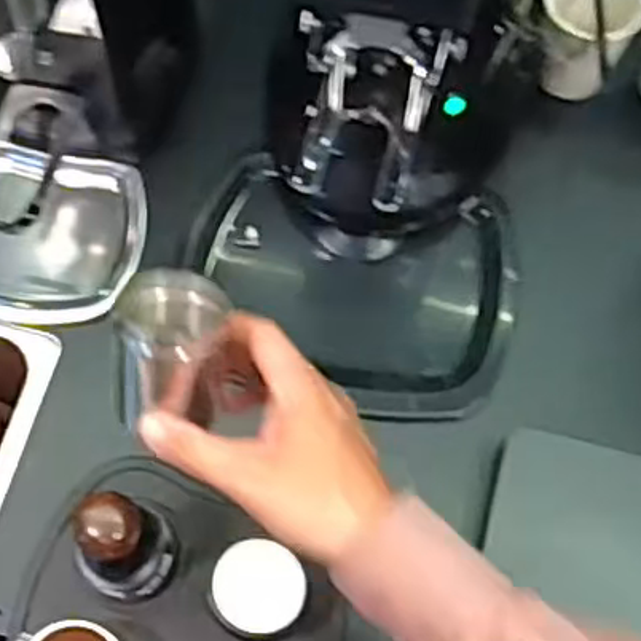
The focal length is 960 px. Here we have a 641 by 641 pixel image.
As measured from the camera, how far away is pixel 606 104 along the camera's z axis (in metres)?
0.78

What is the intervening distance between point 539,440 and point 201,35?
17.05 inches

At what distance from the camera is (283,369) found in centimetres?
48.0

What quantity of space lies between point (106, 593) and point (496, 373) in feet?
1.01

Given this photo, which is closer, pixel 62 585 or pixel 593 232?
pixel 62 585

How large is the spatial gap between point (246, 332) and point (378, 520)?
0.395 feet

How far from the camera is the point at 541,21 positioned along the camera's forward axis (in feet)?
2.40

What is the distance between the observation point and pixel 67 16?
2.084ft

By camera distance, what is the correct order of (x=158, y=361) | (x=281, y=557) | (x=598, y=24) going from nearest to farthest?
(x=158, y=361) → (x=281, y=557) → (x=598, y=24)

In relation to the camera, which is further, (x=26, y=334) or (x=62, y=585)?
(x=26, y=334)

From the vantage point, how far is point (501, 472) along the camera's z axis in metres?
0.63

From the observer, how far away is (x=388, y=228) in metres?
0.74

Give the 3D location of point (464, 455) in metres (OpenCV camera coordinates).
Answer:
(0.099, 0.094, 0.668)

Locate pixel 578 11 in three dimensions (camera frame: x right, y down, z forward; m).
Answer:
(0.189, -0.227, 0.741)

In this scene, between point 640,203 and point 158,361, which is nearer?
point 158,361

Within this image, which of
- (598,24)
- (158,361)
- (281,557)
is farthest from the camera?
(598,24)

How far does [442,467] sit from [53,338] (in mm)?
295

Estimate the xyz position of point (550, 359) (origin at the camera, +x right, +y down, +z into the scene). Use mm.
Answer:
(159, 28, 681)

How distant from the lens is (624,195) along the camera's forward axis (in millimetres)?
735

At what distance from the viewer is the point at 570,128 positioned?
775 millimetres

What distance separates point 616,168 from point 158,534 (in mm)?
439

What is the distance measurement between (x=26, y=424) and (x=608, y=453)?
0.39 metres

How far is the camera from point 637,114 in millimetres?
780
